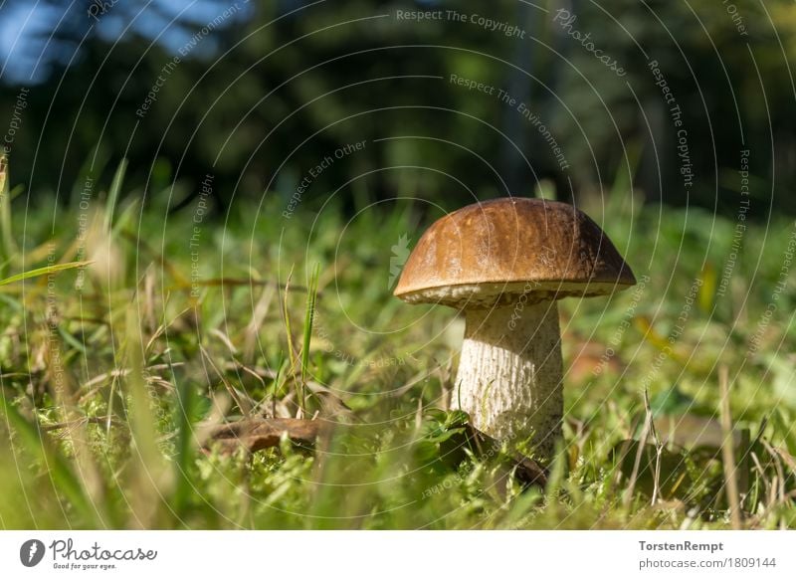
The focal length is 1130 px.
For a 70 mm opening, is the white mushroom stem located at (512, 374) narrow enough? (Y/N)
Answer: Y
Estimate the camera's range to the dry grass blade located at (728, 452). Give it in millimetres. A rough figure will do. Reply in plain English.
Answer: Relative to the camera, the dry grass blade located at (728, 452) sits at a depth of 415 mm.
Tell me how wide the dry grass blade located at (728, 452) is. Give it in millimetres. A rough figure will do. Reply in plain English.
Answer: From the image, the width of the dry grass blade located at (728, 452) is estimated at 4 mm.
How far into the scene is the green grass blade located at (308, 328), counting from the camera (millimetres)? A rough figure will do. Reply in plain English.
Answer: The distance between the lens and the green grass blade located at (308, 328) is 420 mm.
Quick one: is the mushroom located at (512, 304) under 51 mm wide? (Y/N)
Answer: N
